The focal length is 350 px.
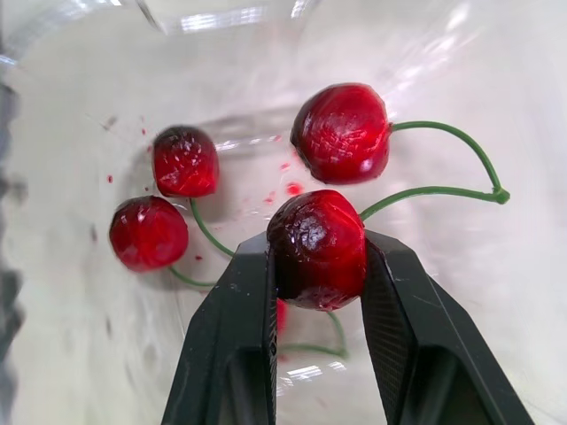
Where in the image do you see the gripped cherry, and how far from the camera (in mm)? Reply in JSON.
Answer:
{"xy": [318, 251], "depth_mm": 80}

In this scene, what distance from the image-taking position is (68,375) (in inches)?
5.97

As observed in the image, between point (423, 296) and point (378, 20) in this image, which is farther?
point (378, 20)

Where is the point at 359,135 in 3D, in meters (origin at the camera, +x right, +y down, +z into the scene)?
(0.019, -0.020, 0.089)

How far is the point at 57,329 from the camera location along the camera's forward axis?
0.503 ft

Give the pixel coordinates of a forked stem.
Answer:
(443,188)

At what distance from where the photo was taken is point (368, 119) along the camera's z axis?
0.09m

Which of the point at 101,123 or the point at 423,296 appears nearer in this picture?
the point at 423,296

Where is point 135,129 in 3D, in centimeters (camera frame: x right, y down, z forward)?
(-7.0, -4.0, 16.2)

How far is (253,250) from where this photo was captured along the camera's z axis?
86mm

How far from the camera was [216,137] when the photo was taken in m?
0.16

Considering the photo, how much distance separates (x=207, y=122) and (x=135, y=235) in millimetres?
64

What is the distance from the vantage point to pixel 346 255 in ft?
0.27

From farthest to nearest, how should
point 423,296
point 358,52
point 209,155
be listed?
point 358,52, point 209,155, point 423,296

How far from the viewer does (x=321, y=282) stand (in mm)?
81

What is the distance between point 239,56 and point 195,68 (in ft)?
0.07

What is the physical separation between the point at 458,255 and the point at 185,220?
0.408ft

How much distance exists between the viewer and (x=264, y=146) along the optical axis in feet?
0.54

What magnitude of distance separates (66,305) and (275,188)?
4.26 inches
